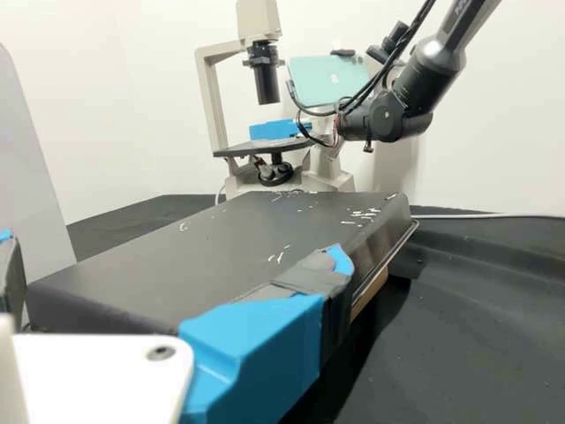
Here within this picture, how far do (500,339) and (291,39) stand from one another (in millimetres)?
799

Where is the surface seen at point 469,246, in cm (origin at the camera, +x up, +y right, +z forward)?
(-4.9, 28.0, 59.1)

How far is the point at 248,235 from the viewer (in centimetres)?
42.7

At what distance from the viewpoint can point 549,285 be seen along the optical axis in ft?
1.51

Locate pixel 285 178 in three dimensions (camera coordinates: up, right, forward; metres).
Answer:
(0.069, 0.010, 0.790)

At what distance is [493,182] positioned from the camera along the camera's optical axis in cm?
79.1

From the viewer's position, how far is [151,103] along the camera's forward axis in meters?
1.26

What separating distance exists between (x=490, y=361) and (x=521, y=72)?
580 mm

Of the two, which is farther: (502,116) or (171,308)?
(502,116)

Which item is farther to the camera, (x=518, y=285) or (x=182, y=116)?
(x=182, y=116)

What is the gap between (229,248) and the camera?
0.40m

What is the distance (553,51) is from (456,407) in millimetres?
654

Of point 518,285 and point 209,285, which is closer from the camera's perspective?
point 209,285

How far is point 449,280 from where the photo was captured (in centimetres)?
50.4

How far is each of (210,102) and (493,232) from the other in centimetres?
58.5

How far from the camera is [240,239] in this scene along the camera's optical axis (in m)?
0.42

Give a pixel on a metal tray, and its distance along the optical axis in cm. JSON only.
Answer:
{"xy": [229, 246], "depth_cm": 40.1}

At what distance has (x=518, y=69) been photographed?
0.72 m
